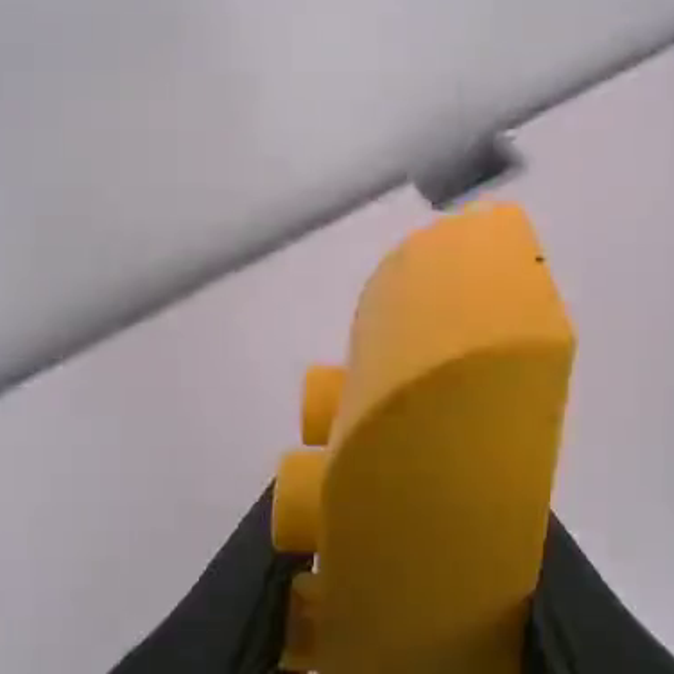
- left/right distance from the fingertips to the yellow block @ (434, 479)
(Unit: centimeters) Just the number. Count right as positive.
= 0.3
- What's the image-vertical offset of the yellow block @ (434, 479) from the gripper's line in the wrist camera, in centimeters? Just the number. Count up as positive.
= 2.9
